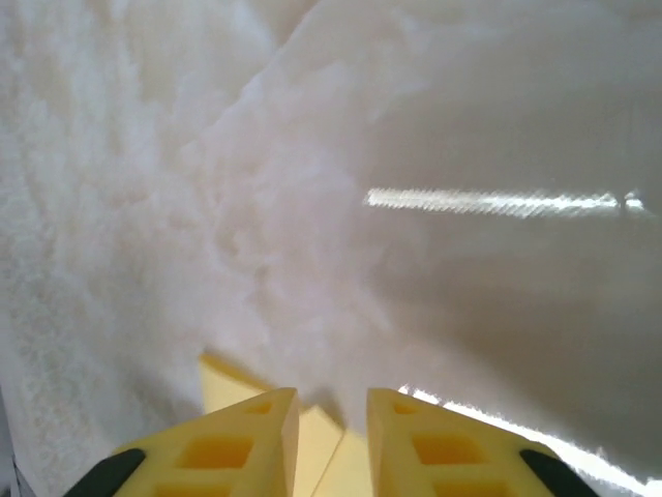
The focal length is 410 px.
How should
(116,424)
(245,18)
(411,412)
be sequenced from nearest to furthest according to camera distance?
1. (411,412)
2. (245,18)
3. (116,424)

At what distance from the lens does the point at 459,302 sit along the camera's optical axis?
103mm

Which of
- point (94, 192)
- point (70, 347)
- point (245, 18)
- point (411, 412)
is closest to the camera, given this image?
point (411, 412)

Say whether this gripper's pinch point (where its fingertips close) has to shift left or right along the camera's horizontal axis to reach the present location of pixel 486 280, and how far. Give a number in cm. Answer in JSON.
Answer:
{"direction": "right", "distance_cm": 3.7}

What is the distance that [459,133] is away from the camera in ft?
0.315

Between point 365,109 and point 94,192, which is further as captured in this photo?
point 94,192

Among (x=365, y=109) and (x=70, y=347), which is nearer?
(x=365, y=109)

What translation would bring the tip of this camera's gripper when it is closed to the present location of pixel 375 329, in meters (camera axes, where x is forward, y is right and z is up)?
(0.028, 0.013, 0.012)

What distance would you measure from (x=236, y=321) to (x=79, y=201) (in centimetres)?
15.7

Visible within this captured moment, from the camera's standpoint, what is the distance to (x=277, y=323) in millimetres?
149

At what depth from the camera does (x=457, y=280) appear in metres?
0.102

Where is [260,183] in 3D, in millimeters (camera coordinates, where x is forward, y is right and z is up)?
(142, -25, 24)

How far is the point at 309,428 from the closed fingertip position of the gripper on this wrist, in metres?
0.063

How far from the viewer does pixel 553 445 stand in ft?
0.308

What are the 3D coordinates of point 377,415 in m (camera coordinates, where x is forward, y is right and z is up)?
(0.077, 0.009, -0.031)

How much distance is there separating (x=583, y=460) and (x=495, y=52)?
0.304 ft

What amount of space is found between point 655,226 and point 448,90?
0.051 meters

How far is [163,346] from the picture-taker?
0.210 m

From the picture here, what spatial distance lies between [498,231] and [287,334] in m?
0.084

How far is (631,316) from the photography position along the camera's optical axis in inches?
3.16

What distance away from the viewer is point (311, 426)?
0.483ft

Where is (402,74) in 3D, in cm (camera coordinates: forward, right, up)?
(10.2, 1.8, 4.5)

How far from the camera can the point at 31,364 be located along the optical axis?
1.322ft

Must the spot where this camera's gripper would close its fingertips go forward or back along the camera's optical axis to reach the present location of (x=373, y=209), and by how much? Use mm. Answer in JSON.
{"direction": "forward", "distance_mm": 21}

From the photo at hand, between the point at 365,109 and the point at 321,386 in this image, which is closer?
the point at 365,109

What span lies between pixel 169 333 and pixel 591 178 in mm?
190

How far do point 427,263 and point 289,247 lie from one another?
51 millimetres
